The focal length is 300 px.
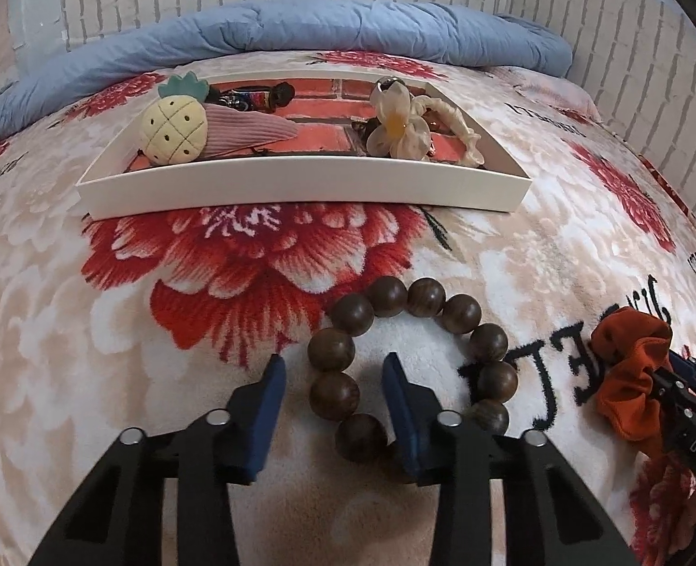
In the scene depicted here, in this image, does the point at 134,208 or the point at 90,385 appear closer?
the point at 90,385

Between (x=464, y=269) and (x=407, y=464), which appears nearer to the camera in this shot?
(x=407, y=464)

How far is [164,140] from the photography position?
6.59 inches

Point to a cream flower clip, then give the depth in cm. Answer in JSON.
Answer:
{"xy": [395, 122], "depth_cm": 19.2}

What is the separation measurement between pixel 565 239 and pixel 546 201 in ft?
0.17

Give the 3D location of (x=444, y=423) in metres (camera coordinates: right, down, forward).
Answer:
(0.027, 0.039, 0.074)

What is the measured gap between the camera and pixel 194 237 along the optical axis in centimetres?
16.0

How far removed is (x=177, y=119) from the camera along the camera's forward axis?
16.4 cm

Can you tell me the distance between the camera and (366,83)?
318 millimetres

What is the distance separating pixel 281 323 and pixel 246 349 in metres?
0.02

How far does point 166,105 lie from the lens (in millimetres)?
161

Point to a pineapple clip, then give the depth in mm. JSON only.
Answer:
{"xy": [173, 126], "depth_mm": 165}

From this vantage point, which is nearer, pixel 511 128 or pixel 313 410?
pixel 313 410

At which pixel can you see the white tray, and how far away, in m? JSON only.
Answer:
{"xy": [304, 186], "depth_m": 0.172}

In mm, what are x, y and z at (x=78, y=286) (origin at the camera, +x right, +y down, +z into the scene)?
(-162, 1, 125)

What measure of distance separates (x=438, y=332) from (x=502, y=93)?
0.67 meters

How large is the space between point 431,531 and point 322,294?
11.8 centimetres

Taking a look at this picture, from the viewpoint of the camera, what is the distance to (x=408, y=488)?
0.306 feet

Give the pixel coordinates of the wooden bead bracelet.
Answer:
(410, 363)

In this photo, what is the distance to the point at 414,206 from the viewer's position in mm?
201

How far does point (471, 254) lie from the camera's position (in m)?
0.18
